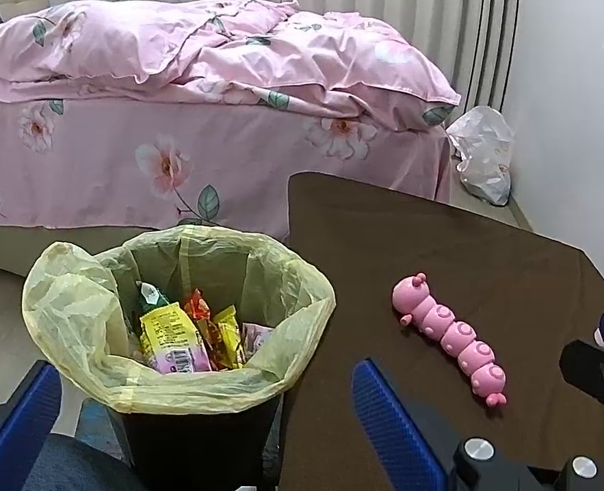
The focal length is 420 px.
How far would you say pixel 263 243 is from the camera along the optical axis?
0.446 metres

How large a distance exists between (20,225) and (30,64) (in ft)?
1.340

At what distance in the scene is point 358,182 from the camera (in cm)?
62.0

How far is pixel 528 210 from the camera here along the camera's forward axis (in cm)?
175.1

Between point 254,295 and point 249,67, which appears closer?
point 254,295

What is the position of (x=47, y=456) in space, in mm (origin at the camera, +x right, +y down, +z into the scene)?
(-183, 161, 244)

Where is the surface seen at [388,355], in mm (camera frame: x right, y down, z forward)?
(73, 87, 331)

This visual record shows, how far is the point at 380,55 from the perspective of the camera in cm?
60.2

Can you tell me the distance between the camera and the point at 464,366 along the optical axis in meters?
0.327

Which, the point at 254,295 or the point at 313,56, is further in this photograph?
the point at 313,56

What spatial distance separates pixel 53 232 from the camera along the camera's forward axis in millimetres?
853

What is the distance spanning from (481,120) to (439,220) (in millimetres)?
1592

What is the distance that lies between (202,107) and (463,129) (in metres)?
1.619

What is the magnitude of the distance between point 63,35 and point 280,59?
15.82 inches

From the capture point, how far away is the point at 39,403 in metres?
0.087

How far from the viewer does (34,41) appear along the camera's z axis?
0.631m

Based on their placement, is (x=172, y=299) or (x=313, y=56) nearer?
(x=172, y=299)
